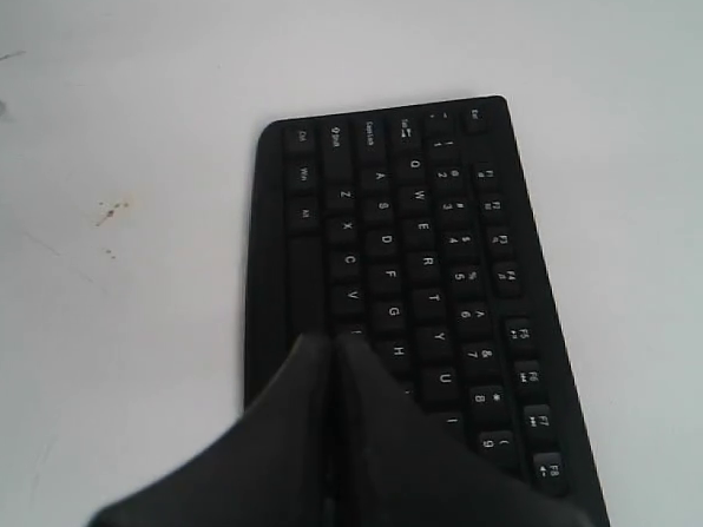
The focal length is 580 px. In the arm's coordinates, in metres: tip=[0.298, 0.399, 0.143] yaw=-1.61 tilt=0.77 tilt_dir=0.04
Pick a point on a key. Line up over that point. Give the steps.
Key: pixel (334, 130)
Where the gripper would land: (345, 454)
Gap right in the image ≈ -0.004 m
Gap up in the image ≈ 0.164 m
Image right, in the arm's axes = (cos(yaw), sin(yaw)) = (cos(-1.61), sin(-1.61)) = (-0.039, -0.999)
Image up, in the arm's axes = (-sin(yaw), cos(yaw)) = (0.999, -0.039)
Move = gap right × image right + gap up × image up = -0.004 × (-0.039, -0.999) + 0.164 × (0.999, -0.039) = (0.164, -0.002) m
New position = tip + move = (0.298, 0.399) + (0.164, -0.002) = (0.462, 0.397) m
Length of the move = √(0.164² + (-0.002)²) = 0.164 m
Lined up to begin with (within 0.02 m)? 0.164 ≥ 0.02, so no
